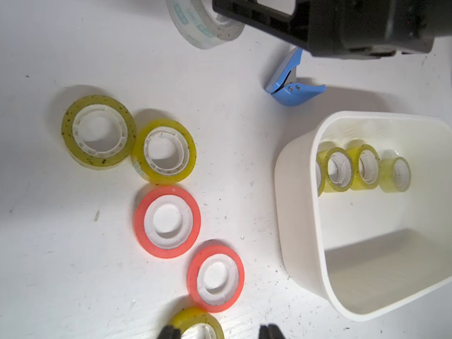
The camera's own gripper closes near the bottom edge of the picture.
Work out how far the blue clip at pixel (288, 92) is from the camera's viewpoint. -> 26.2 cm
what's the in-plane offset to the blue clip at pixel (288, 92) from the tool tip's line -> right: 6.4 cm and up: 4.4 cm
